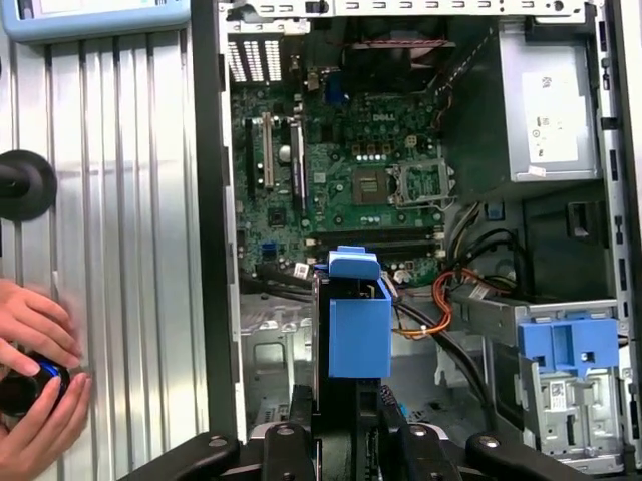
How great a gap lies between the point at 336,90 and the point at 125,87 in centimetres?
25.5

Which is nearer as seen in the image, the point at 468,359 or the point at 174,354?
the point at 468,359

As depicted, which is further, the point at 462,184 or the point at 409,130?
the point at 409,130

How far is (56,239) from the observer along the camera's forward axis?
464mm

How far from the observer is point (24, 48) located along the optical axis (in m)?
0.471

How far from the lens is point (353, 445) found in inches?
5.07

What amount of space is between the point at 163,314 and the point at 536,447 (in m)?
0.403

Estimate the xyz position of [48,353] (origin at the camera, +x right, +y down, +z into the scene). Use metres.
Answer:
(-0.293, 0.116, 0.422)

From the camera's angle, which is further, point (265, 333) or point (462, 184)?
point (265, 333)

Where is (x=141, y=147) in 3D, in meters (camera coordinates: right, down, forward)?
(-0.216, -0.117, 0.474)

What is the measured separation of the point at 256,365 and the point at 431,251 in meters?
0.246

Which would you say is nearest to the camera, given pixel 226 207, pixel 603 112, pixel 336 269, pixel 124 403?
pixel 336 269

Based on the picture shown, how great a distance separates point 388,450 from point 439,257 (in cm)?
37.4

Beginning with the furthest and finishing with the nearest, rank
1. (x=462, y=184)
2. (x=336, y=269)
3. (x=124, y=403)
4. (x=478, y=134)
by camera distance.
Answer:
1. (x=124, y=403)
2. (x=462, y=184)
3. (x=478, y=134)
4. (x=336, y=269)

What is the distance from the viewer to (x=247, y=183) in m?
0.457

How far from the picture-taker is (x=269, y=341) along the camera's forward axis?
0.469 m

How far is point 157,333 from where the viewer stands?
1.534ft

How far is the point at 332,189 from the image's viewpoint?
46.8 centimetres

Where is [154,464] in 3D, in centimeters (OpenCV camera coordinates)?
(-3.9, 5.1, 9.2)

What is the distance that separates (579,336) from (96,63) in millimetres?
586

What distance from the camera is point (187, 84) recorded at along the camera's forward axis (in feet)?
1.578

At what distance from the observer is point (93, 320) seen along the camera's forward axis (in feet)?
1.519

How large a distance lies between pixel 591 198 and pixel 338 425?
0.359 meters
